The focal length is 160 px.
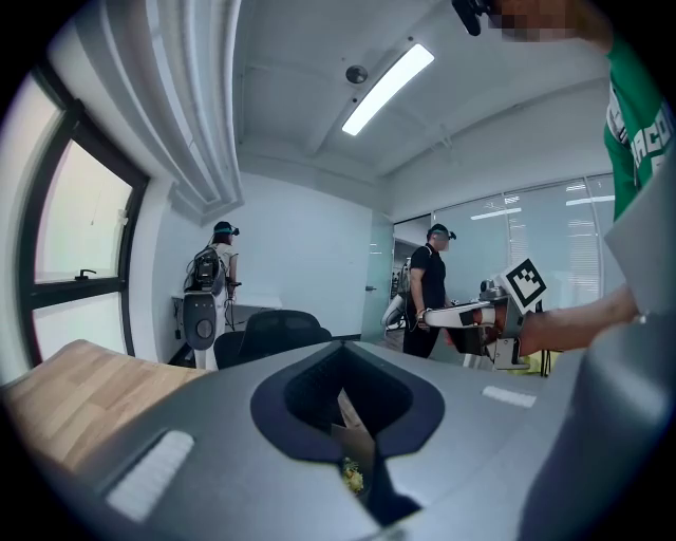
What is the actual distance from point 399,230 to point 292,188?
216.6cm

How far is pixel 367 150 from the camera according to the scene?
2523 millimetres

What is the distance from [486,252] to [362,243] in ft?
6.256

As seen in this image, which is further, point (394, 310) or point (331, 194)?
point (331, 194)

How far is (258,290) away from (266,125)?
8.176 feet

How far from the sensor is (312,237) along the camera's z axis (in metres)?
2.390

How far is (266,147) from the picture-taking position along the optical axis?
2104mm

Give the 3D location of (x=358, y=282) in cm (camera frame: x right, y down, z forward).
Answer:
(30.1, 29.1, 275.2)

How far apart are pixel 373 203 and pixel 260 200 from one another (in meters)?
2.067

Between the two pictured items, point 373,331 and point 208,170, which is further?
point 373,331

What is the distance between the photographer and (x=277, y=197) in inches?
85.08

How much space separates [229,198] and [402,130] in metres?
2.738

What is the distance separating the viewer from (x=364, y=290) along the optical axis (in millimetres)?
2542

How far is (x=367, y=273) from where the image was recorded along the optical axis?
2785mm

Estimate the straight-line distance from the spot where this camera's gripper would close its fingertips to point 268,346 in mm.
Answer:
589

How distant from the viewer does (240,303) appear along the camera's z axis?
147.2 centimetres

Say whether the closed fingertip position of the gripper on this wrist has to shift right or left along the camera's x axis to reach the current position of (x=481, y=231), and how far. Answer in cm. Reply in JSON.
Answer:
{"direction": "right", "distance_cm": 183.9}

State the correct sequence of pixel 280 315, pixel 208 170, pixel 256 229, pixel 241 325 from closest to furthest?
pixel 280 315
pixel 208 170
pixel 241 325
pixel 256 229

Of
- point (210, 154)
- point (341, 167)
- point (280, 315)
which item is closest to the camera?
point (280, 315)

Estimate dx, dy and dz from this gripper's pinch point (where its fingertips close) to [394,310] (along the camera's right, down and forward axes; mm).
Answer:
(551, 411, 1483)

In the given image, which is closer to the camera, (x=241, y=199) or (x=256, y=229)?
(x=241, y=199)

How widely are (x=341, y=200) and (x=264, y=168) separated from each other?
136.5 cm

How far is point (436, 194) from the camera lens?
2.286m

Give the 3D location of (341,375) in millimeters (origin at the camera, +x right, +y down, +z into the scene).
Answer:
(0, 73, 94)

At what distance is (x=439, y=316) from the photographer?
22.2 cm

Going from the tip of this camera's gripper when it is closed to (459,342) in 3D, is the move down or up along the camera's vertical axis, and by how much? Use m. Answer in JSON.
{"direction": "down", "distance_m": 0.084}

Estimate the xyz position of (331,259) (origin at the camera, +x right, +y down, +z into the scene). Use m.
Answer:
(-0.164, -0.107, 2.527)
